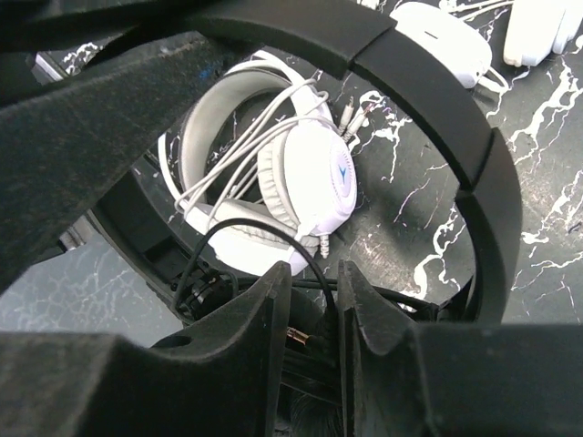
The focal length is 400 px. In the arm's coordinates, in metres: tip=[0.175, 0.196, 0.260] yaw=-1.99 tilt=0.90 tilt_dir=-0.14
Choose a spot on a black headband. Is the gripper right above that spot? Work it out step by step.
Black headband: pixel (336, 34)
Going straight down, the gripper lands at: (405, 234)
Error right in the image ≈ 0.032 m (measured parallel to the ground, though from here the point appears left of the landing spot)
Error up in the image ≈ 0.054 m
Image right, in the arm's axes = (cos(yaw), sin(yaw)) = (cos(-1.99), sin(-1.99)) = (-0.407, -0.913)
Image up, in the arm's axes = (-sin(yaw), cos(yaw)) = (0.913, -0.407)
Move = error right * image right + error up * image up = 0.032 * (-0.407, -0.913) + 0.054 * (0.913, -0.407) = (0.036, -0.051) m
New position = tip + move = (0.175, 0.196) + (0.036, -0.051) = (0.211, 0.145) m
Distance to move = sqrt(0.036^2 + (-0.051)^2) = 0.062 m
Lined up (within 0.02 m)? 0.062 >= 0.02, so no
